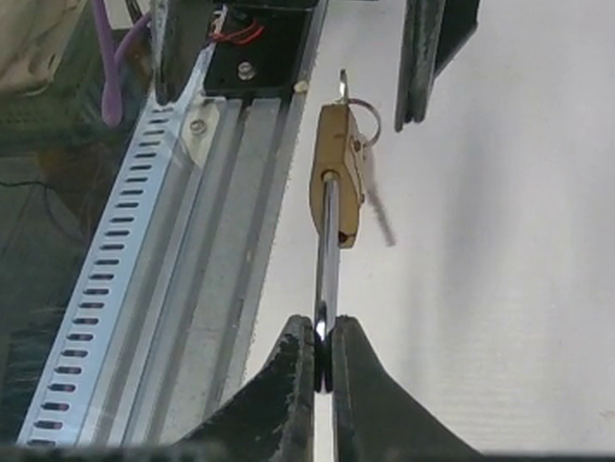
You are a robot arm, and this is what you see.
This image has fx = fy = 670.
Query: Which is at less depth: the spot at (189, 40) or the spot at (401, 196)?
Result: Looks like the spot at (189, 40).
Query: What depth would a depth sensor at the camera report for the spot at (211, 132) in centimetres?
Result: Roughly 48.7 centimetres.
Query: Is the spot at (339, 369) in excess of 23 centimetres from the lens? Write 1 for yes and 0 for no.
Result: 0
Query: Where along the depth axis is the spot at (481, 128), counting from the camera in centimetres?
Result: Close to 43.1 centimetres.
